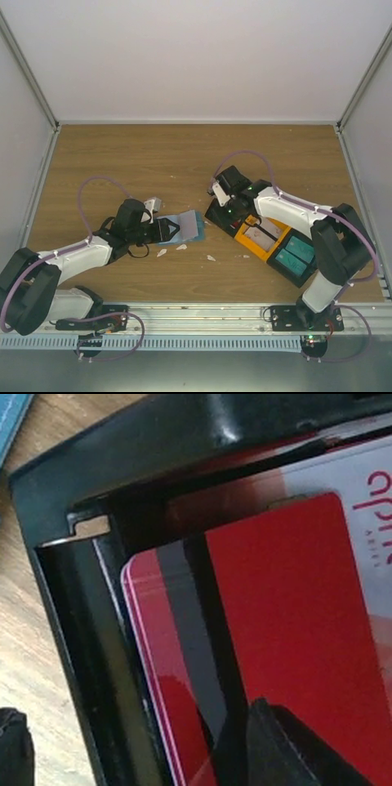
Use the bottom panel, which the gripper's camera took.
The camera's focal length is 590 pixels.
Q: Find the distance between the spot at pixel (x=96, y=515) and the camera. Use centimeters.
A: 9.3 cm.
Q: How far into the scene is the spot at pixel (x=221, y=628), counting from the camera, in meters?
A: 0.104 m.
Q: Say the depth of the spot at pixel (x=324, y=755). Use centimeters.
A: 7.7 cm.
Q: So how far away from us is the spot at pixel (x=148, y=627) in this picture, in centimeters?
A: 10.0 cm.
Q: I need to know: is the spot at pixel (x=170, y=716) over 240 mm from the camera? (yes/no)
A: No.
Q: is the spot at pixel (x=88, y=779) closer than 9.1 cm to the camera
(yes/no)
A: No.
